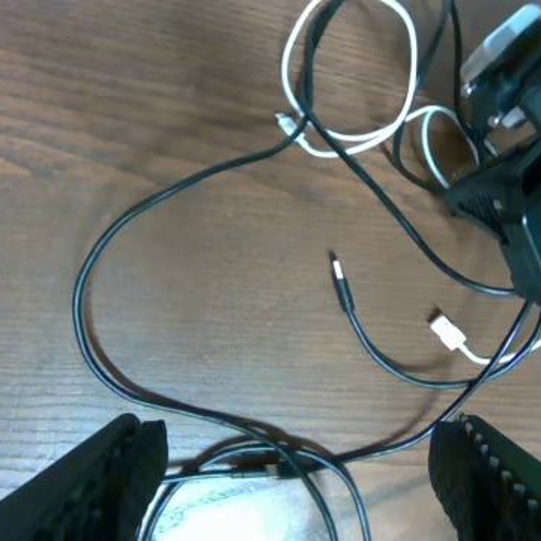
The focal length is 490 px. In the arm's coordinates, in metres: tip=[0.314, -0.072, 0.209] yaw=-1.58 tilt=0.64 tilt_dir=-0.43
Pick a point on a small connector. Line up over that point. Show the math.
Small connector: at (445, 329)
Going straight down, the gripper lands at: (196, 366)
Error right in the picture ≈ 0.174 m
Error up in the picture ≈ 0.024 m
Picture right, in the arm's axes = (cos(yaw), sin(yaw)) = (cos(-1.58), sin(-1.58)) = (-0.009, -1.000)
Picture up, in the arm's axes = (-sin(yaw), cos(yaw)) = (1.000, -0.009)
Move = error right × picture right + error up × picture up = 0.174 × (-0.009, -1.000) + 0.024 × (1.000, -0.009) = (0.022, -0.174) m
Goal = tip + move = (0.314, -0.072) + (0.022, -0.174) = (0.336, -0.246) m
Distance to move = √(0.022² + (-0.174)²) = 0.175 m
Lined up already (within 0.02 m)? 0.175 ≥ 0.02, so no
